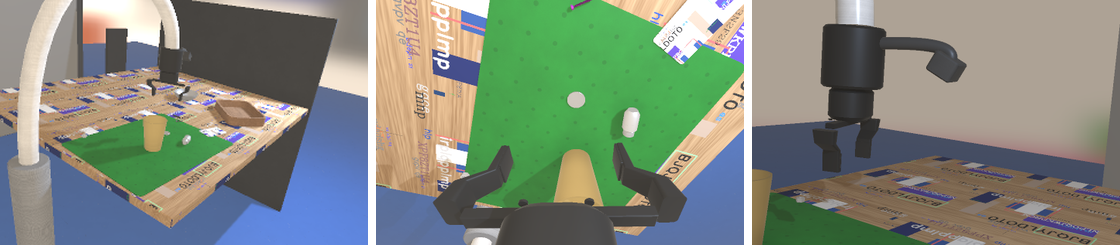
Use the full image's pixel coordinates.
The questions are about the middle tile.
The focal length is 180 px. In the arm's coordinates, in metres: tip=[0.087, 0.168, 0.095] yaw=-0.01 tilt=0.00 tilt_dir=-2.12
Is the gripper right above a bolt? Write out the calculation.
Bolt: at (580, 4)
Spot straight below the gripper: (565, 91)
Gap right in the image ≈ 0.021 m
Gap up in the image ≈ 0.108 m
Image right, in the arm's axes = (cos(yaw), sin(yaw)) = (cos(-0.01), sin(-0.01)) = (1.000, -0.010)
Image up, in the arm's axes = (-sin(yaw), cos(yaw)) = (0.010, 1.000)
Move = gap right × image right + gap up × image up = 0.021 × (1.000, -0.010) + 0.108 × (0.010, 1.000) = (0.022, 0.108) m
Target = tip + move = (0.087, 0.168) + (0.022, 0.108) = (0.109, 0.276) m
Length of the move = √(0.022² + 0.108²) = 0.110 m
Lined up (within 0.02 m)? 0.110 ≥ 0.02, so no
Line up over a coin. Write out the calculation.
Coin: at (576, 100)
Spot straight below the gripper: (565, 91)
Gap right in the image ≈ 0.014 m
Gap up in the image ≈ -0.012 m
Image right, in the arm's axes = (cos(yaw), sin(yaw)) = (cos(-0.01), sin(-0.01)) = (1.000, -0.010)
Image up, in the arm's axes = (-sin(yaw), cos(yaw)) = (0.010, 1.000)
Move = gap right × image right + gap up × image up = 0.014 × (1.000, -0.010) + (-0.012) × (0.010, 1.000) = (0.014, -0.012) m
Target = tip + move = (0.087, 0.168) + (0.014, -0.012) = (0.101, 0.156) m
Length of the move = √(0.014² + (-0.012)²) = 0.018 m
Already lined up (within 0.02 m)? 0.018 < 0.02, so yes
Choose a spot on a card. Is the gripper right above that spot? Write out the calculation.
Card: at (699, 17)
Spot straight below the gripper: (565, 91)
Gap right in the image ≈ 0.156 m
Gap up in the image ≈ 0.090 m
Image right, in the arm's axes = (cos(yaw), sin(yaw)) = (cos(-0.01), sin(-0.01)) = (1.000, -0.010)
Image up, in the arm's axes = (-sin(yaw), cos(yaw)) = (0.010, 1.000)
Move = gap right × image right + gap up × image up = 0.156 × (1.000, -0.010) + 0.090 × (0.010, 1.000) = (0.157, 0.088) m
Target = tip + move = (0.087, 0.168) + (0.157, 0.088) = (0.244, 0.256) m
Length of the move = √(0.157² + 0.088²) = 0.180 m
Lined up (within 0.02 m)? 0.180 ≥ 0.02, so no
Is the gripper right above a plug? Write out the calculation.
Plug: at (630, 121)
Spot straight below the gripper: (565, 91)
Gap right in the image ≈ 0.089 m
Gap up in the image ≈ -0.039 m
Image right, in the arm's axes = (cos(yaw), sin(yaw)) = (cos(-0.01), sin(-0.01)) = (1.000, -0.010)
Image up, in the arm's axes = (-sin(yaw), cos(yaw)) = (0.010, 1.000)
Move = gap right × image right + gap up × image up = 0.089 × (1.000, -0.010) + (-0.039) × (0.010, 1.000) = (0.089, -0.040) m
Target = tip + move = (0.087, 0.168) + (0.089, -0.040) = (0.176, 0.128) m
Length of the move = √(0.089² + (-0.040)²) = 0.098 m
Lined up (within 0.02 m)? 0.098 ≥ 0.02, so no
